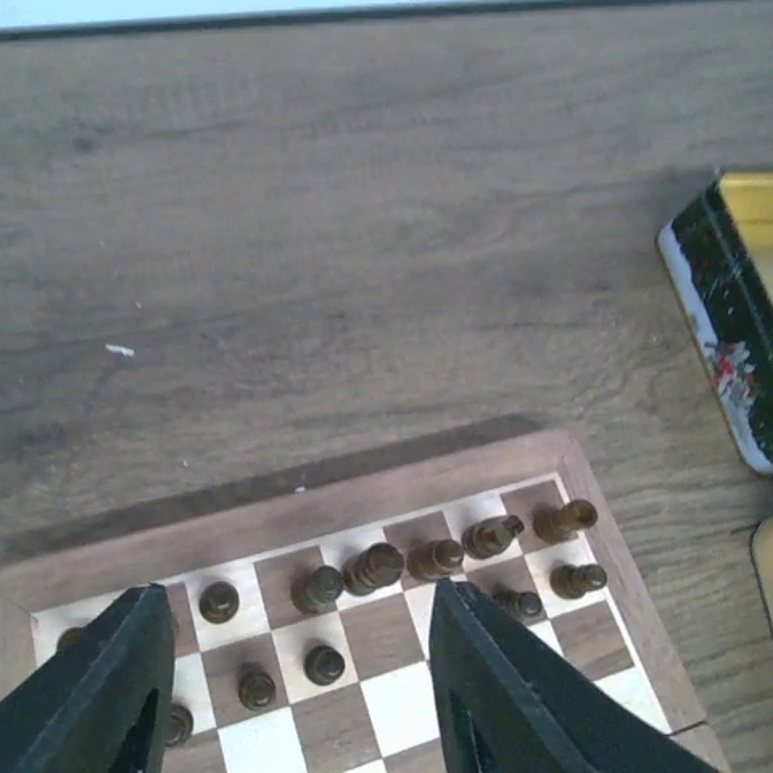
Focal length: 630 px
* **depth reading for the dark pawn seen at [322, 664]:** 9.9 in.
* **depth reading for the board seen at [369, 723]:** 10.2 in.
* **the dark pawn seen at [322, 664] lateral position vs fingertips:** Right: 0.3 in.
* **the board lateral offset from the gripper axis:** Right: 1.1 in.
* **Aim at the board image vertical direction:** Down.
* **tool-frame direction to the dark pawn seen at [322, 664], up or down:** Down.
